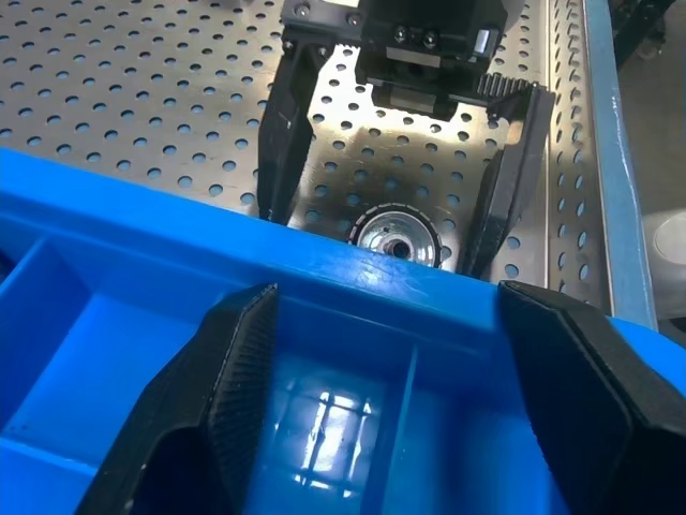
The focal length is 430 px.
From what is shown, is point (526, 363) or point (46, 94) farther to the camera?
point (46, 94)

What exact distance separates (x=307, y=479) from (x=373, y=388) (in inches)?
1.31

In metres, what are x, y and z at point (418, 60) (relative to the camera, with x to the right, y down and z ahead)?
(0.026, -0.070, 0.146)

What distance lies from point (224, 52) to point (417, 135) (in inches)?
4.90

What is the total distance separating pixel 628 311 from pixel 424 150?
0.118 m

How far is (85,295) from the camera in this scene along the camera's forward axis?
0.463 feet

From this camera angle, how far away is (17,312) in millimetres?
116

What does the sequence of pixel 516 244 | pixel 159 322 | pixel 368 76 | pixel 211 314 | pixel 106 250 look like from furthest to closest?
pixel 516 244
pixel 368 76
pixel 159 322
pixel 106 250
pixel 211 314

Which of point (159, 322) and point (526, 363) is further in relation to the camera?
point (159, 322)

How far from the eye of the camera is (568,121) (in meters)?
0.217

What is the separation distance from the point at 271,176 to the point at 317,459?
0.099m

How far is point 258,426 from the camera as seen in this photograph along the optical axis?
82 mm

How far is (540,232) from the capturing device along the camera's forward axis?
19.4 cm

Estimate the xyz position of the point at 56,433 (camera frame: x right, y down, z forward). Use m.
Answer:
(-0.085, 0.051, 0.122)

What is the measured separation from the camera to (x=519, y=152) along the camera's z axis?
147mm

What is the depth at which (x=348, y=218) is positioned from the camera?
19.1 centimetres

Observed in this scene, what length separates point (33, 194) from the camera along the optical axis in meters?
0.108

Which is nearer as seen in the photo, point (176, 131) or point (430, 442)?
point (430, 442)

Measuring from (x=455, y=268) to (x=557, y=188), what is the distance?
2.75 inches

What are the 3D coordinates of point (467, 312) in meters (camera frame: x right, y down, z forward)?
(0.030, 0.013, 0.101)

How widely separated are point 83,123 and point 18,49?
76mm

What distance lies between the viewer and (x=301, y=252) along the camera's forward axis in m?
0.106

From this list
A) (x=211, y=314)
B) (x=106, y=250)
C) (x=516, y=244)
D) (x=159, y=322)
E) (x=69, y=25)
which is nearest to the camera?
(x=211, y=314)
